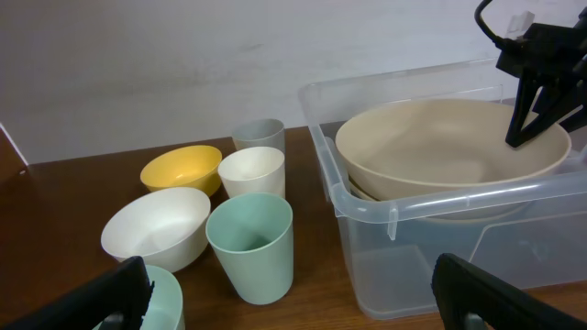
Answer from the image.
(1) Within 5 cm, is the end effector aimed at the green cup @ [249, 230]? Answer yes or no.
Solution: No
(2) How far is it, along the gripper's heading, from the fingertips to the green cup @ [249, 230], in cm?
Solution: 16.7
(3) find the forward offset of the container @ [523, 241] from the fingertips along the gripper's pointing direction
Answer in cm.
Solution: 8.9
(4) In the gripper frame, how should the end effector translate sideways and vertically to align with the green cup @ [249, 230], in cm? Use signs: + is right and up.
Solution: -4.4, -11.6
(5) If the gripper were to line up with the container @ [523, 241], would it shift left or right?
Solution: right
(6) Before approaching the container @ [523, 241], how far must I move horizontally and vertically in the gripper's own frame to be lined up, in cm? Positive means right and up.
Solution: 15.7, -6.4
